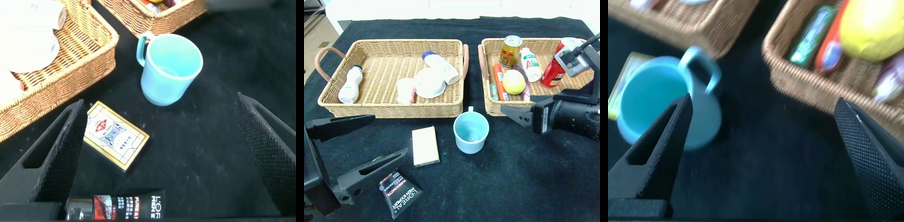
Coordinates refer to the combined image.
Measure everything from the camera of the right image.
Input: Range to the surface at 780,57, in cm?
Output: 23.4 centimeters, roughly.
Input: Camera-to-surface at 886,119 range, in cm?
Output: Depth: 16.7 centimeters.
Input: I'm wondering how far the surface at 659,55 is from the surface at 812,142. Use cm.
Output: Around 25.3 centimeters, point to point.
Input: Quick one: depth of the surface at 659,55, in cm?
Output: 30.0 centimeters or so.
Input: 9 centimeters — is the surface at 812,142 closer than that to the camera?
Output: No.
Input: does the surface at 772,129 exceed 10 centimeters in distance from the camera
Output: Yes.
